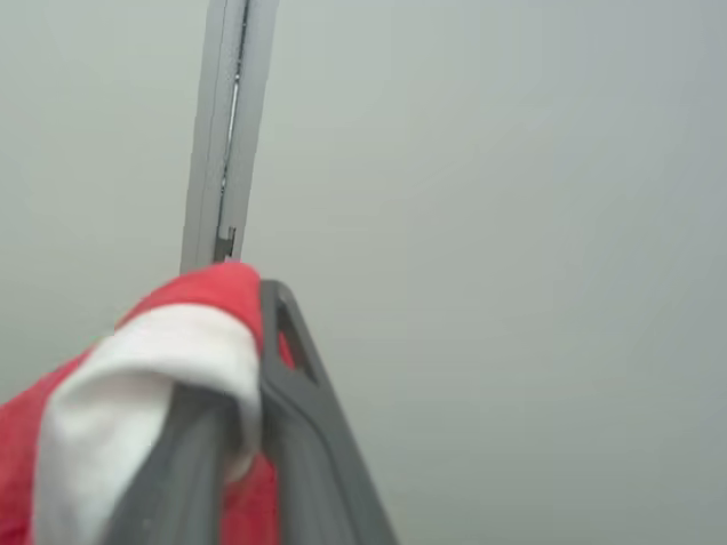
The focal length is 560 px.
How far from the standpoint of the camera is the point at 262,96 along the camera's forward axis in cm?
59.4

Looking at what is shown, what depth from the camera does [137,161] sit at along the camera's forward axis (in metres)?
0.60

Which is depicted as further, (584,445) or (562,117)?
(584,445)

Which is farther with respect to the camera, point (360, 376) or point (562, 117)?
point (360, 376)

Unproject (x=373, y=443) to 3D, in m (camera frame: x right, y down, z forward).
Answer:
(0.009, 0.200, 0.667)

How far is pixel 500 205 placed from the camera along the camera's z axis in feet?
2.00

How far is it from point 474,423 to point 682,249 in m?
0.27

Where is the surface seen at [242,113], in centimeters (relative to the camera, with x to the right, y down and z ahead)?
(-13.2, -17.5, 59.9)

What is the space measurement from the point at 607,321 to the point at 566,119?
21.1 centimetres

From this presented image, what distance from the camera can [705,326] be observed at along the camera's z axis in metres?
0.62

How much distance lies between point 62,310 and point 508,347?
52.2 cm

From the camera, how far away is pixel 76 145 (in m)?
0.60

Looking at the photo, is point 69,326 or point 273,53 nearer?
point 273,53

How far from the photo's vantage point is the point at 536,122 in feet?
1.94

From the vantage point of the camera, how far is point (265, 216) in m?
0.62

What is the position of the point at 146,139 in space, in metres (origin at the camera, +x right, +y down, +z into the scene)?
(-0.242, -0.150, 0.594)

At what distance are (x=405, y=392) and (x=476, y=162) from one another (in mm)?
263

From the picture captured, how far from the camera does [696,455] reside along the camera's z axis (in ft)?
2.13

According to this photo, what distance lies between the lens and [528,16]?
573 mm

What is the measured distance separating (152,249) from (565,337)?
0.46m
